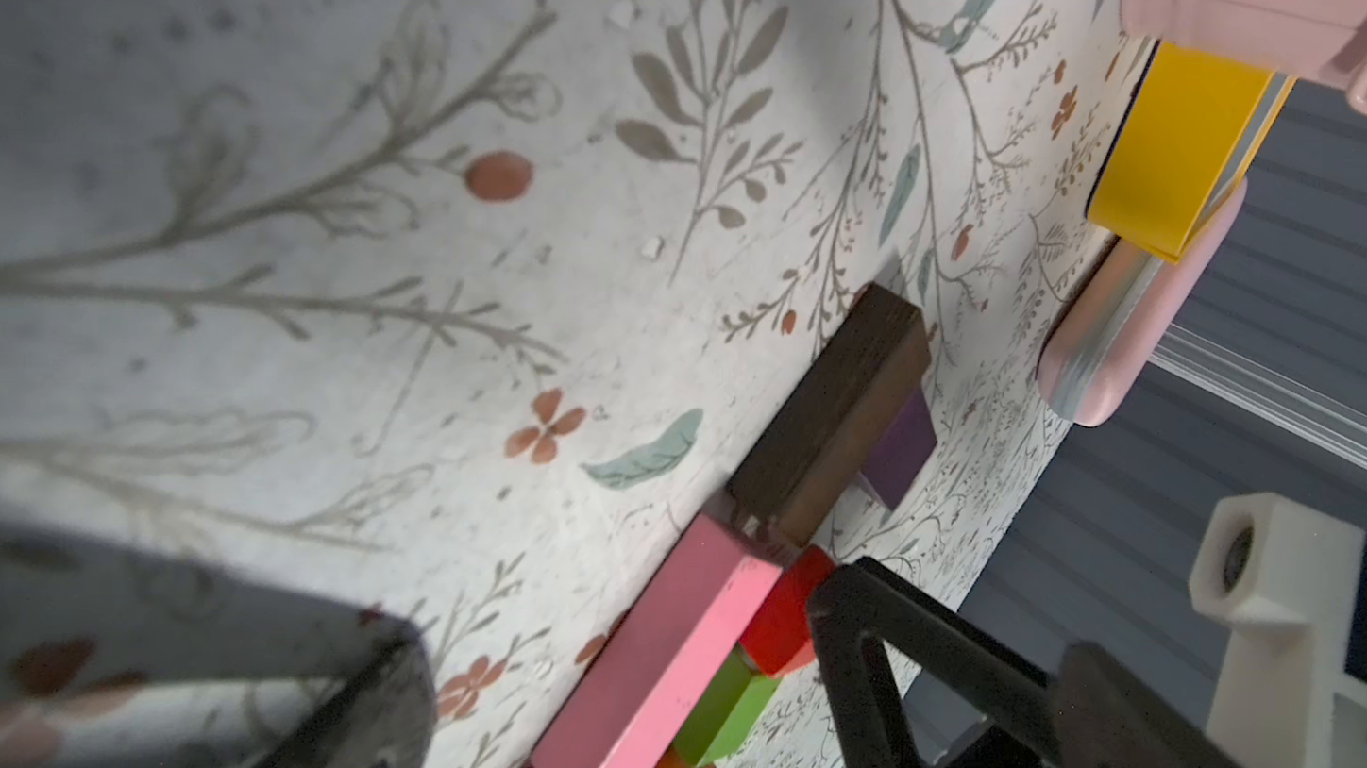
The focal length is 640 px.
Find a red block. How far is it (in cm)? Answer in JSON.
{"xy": [776, 639], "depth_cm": 15.3}
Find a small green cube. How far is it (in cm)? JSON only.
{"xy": [738, 694], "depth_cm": 18.0}
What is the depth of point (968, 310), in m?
0.229
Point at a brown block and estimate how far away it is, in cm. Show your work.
Location: (788, 482)
Opposite edges: (762, 520), (913, 306)
Apparent span = sqrt((913 - 762)**2 + (520 - 306)**2) = 262 px
Real span ~ 5.8 cm
Distance = focal length * real span / apparent span = 640 * 5.8 / 262 = 14.2 cm
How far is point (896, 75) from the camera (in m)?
0.124
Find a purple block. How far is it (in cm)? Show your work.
Location: (902, 450)
Opposite edges: (873, 495), (928, 412)
Apparent span = sqrt((928 - 873)**2 + (495 - 412)**2) = 100 px
Real span ~ 3.0 cm
Distance = focal length * real span / apparent span = 640 * 3.0 / 100 = 19.2 cm
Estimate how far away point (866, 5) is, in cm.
10.7
